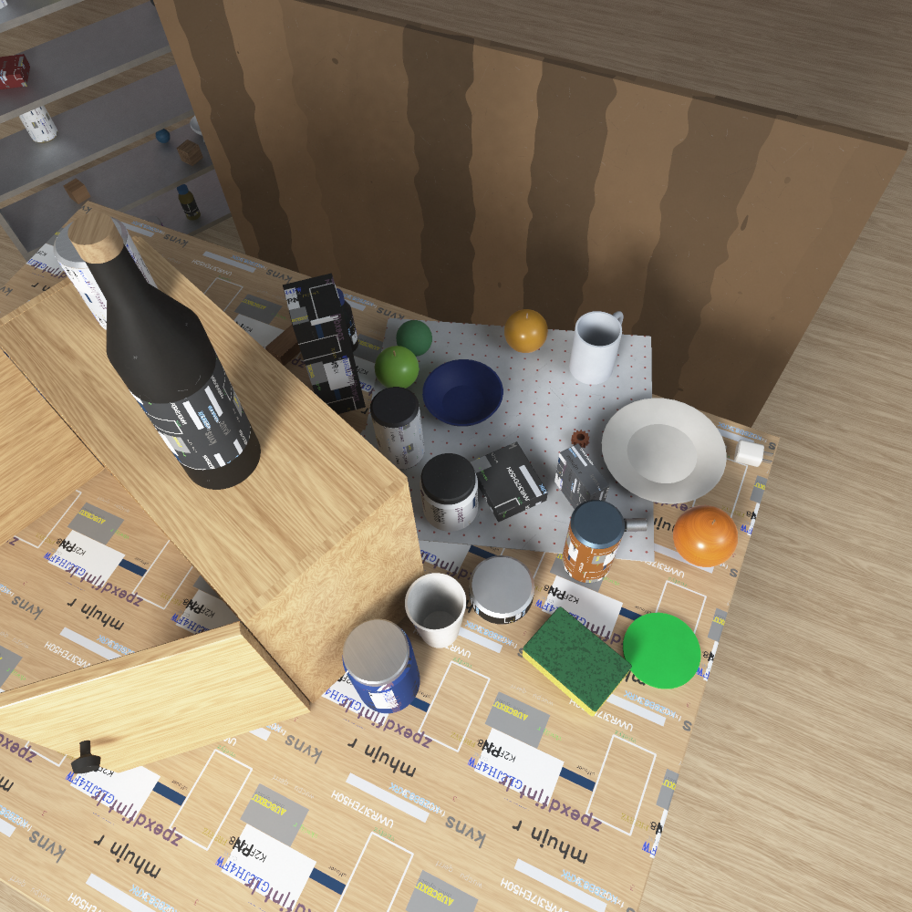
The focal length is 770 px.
I'm curious how wide the sponge located at (576, 660) is. Tell me briefly.
Best guess: 79 mm.
Planning a pinch grasp: is the bottle located at (168, 363) narrower than the 140 mm finger gap?
yep
Could you tell me whether the can located at (592, 540) would fit into a gap 89 mm wide?
yep
The sponge located at (576, 660) — how long is it? Tell me briefly.
I make the sponge located at (576, 660) about 114 mm.
